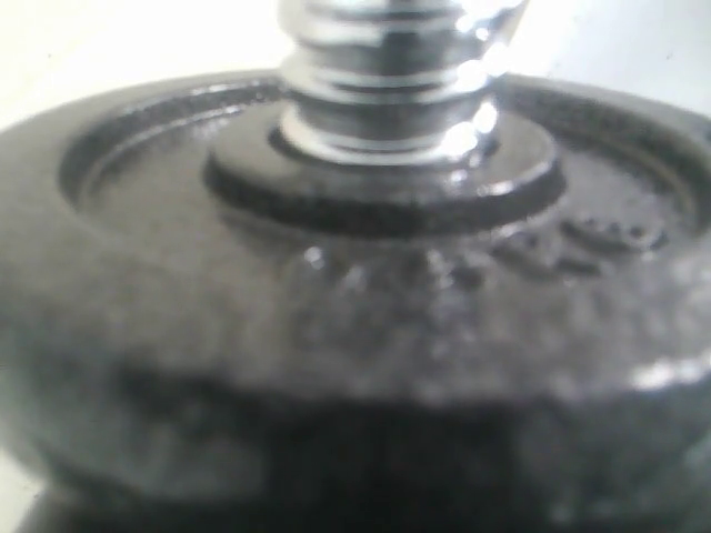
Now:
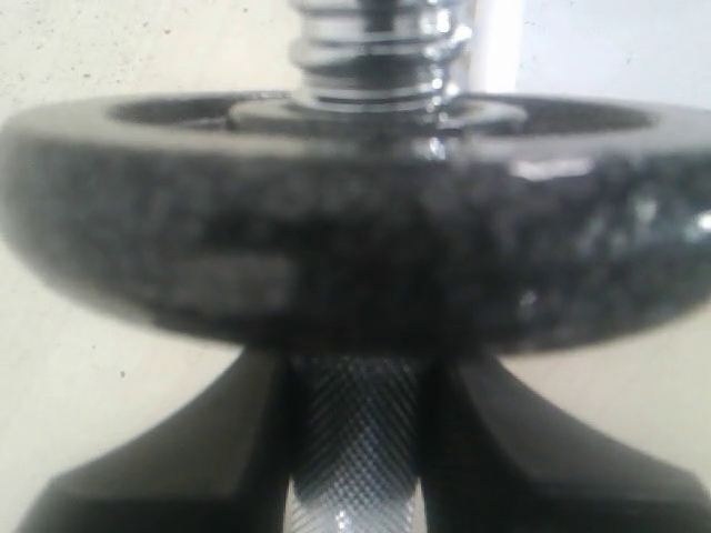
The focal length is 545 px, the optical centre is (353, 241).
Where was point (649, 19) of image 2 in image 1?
[707, 34]
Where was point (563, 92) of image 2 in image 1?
[606, 73]
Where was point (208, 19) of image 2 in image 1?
out of view
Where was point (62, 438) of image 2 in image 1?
out of view
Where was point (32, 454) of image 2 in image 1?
out of view
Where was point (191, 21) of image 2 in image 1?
out of view
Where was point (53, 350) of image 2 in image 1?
out of view
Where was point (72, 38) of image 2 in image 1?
out of view
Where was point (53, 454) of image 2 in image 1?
out of view
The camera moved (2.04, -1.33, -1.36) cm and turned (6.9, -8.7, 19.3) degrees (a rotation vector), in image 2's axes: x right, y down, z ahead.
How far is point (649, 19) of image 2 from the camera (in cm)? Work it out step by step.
Same point in image 1: (707, 34)
Lens distortion: small
Without the rotation = (707, 34) rotated by (-6.9, 8.7, -19.3) degrees = (726, -35)
Disparity in x = 726 - 649 = 77 px
Pixels from centre = 726 - 353 = 373 px
Depth = (focal length * move right - pixels from centre * move ahead) / disparity = (545 * 2.04 - 373 * (-1.36)) / 77 = (1111.8 - (-507.28)) / 77 = 1619.08 / 77 = 21.0 cm
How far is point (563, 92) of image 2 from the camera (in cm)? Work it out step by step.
Same point in image 1: (606, 73)
Lens distortion: small
Without the rotation = (606, 73) rotated by (-6.9, 8.7, -19.3) degrees = (637, 42)
Disparity in x = 637 - 563 = 74 px
Pixels from centre = 637 - 353 = 284 px
Depth = (focal length * move right - pixels from centre * move ahead) / disparity = (545 * 2.04 - 284 * (-1.36)) / 74 = (1111.8 - (-386.24)) / 74 = 1498.04 / 74 = 20.2 cm
